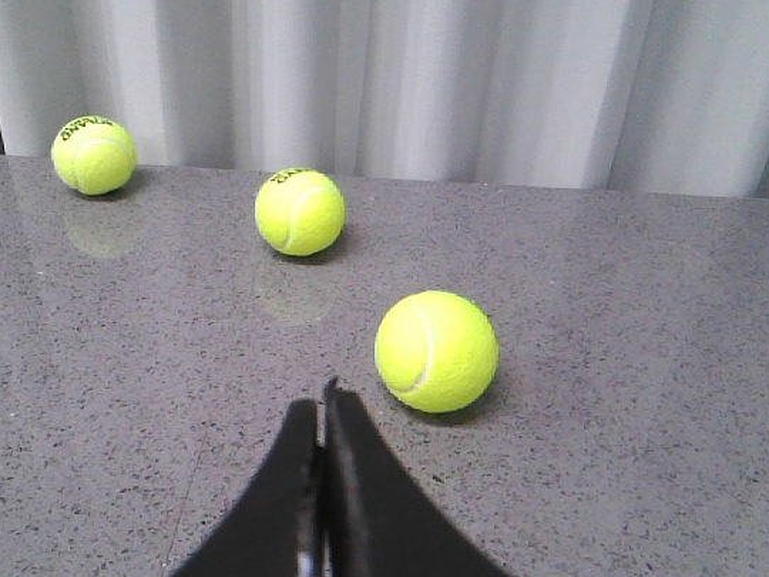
range to the tennis ball at x=436, y=342 (centimeters): 36.6
the tennis ball at x=436, y=342 est. width (centimeters): 6.7
